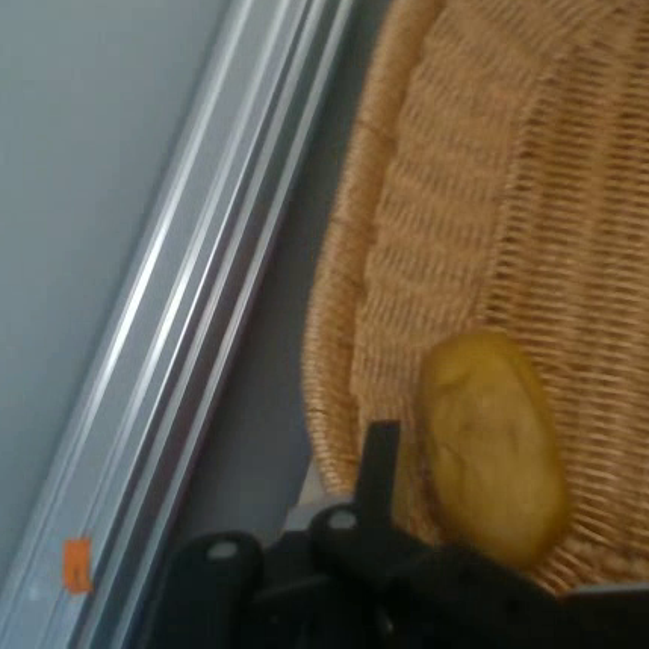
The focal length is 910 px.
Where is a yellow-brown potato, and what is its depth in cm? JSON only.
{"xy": [489, 433], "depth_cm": 33.8}
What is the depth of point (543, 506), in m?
0.329
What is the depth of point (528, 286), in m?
0.410
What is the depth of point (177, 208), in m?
0.570
